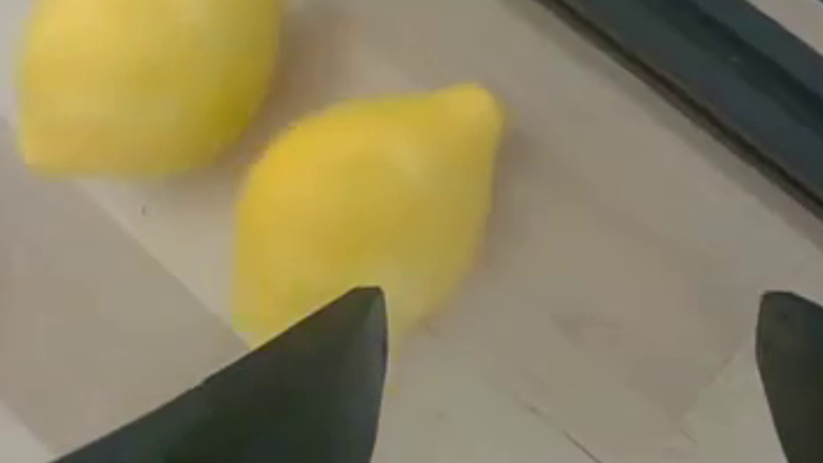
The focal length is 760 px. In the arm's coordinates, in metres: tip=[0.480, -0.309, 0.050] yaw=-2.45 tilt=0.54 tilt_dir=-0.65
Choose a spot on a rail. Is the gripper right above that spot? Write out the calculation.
Rail: pixel (700, 47)
Going straight down, the gripper lands at: (595, 339)
Gap right in the picture ~ 0.022 m
Gap up in the picture ~ 0.057 m
Picture right, in the arm's axes = (cos(yaw), sin(yaw)) = (cos(-2.45), sin(-2.45)) = (-0.770, -0.638)
Picture up, in the arm's axes = (-sin(yaw), cos(yaw)) = (0.638, -0.770)
Move = gap right * picture right + gap up * picture up = 0.022 * (-0.770, -0.638) + 0.057 * (0.638, -0.770) = (0.019, -0.058) m
Goal = tip + move = (0.480, -0.309) + (0.019, -0.058) = (0.499, -0.367) m
Length of the move = sqrt(0.019**2 + (-0.058)**2) = 0.061 m
Lined up (within 0.02 m)? 0.061 >= 0.02, so no
